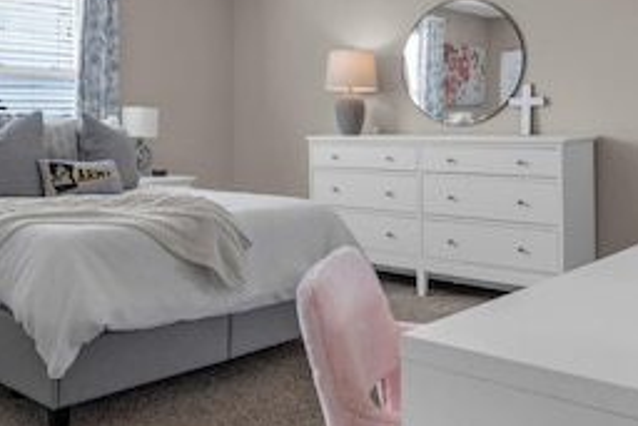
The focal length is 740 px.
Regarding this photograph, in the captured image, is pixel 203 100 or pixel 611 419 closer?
pixel 611 419

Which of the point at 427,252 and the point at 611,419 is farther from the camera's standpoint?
the point at 427,252

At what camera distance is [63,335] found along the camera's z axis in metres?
2.39

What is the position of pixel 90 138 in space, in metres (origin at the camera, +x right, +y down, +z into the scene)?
(-1.38, -0.45, 4.25)

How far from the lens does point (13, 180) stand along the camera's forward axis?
373 centimetres

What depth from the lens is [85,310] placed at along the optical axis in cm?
243

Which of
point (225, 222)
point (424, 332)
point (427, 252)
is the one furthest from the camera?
point (427, 252)

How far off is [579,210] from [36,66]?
11.7 feet

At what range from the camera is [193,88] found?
6.04 metres

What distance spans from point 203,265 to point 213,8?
3.87 meters

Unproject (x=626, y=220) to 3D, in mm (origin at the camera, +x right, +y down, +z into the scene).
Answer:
(1731, 12, 4766)

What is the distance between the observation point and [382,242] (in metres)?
5.11

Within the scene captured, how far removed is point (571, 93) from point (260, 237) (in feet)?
8.41

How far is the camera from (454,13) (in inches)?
205

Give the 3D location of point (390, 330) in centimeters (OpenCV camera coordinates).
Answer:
(12, 22, 152)

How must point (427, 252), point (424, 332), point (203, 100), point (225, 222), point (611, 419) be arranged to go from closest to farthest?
point (611, 419) → point (424, 332) → point (225, 222) → point (427, 252) → point (203, 100)

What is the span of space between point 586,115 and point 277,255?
2.45 metres

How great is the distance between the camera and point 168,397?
2.93 m

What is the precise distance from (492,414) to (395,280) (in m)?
4.42

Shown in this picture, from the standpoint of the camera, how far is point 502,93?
5103 millimetres

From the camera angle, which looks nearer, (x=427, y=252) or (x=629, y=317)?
(x=629, y=317)

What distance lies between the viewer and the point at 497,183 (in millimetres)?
4610

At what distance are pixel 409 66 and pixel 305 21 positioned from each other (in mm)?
1028
